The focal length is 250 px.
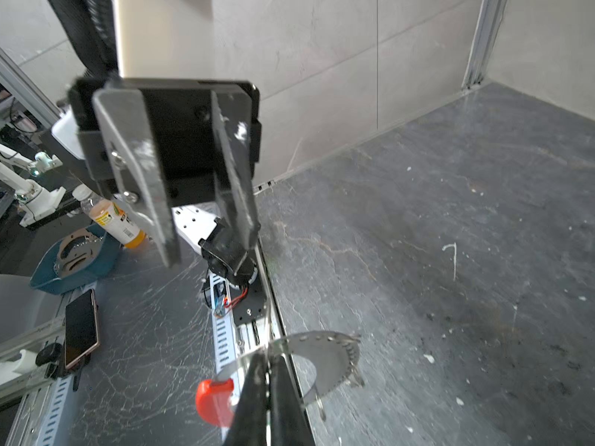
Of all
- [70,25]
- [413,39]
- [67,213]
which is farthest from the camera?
[67,213]

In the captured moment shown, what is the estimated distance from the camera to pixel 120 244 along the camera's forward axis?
67.3 centimetres

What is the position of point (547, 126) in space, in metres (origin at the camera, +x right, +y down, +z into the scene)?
(0.513, -0.188, 0.586)

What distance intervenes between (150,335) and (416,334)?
0.50m

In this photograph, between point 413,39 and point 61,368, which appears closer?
point 61,368

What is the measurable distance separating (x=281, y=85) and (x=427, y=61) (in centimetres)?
40.7

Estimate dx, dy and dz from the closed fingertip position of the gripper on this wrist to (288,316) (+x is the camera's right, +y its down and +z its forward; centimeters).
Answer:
(-0.9, 11.1, 37.1)

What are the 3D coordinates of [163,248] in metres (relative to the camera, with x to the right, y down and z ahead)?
(-0.049, 0.009, 0.086)

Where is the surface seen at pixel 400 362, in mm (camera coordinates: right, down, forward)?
(147, 191, 386)

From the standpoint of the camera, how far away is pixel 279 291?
1.626 feet

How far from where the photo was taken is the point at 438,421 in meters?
0.34

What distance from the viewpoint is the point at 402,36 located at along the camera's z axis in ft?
2.13

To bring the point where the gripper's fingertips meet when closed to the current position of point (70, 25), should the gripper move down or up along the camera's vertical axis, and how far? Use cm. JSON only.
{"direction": "up", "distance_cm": 17.0}

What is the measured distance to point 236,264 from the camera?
16.91 inches

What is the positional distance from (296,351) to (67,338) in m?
0.68

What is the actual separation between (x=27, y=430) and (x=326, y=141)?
0.93 metres

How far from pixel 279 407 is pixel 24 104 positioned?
0.70 m

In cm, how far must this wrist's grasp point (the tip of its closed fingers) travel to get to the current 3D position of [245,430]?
3.4

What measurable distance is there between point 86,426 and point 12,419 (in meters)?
0.22

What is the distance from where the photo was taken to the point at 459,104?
703 mm

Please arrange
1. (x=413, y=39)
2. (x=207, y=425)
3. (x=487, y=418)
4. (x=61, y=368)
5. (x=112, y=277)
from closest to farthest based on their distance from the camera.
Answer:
(x=487, y=418) < (x=207, y=425) < (x=61, y=368) < (x=112, y=277) < (x=413, y=39)

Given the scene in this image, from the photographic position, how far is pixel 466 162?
0.58m

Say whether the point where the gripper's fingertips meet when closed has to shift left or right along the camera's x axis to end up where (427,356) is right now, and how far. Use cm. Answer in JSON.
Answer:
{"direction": "right", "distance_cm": 19.5}

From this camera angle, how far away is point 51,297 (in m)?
0.64

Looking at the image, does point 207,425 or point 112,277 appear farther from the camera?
point 112,277

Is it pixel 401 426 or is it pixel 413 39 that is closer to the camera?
pixel 401 426

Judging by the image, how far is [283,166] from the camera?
77.4 centimetres
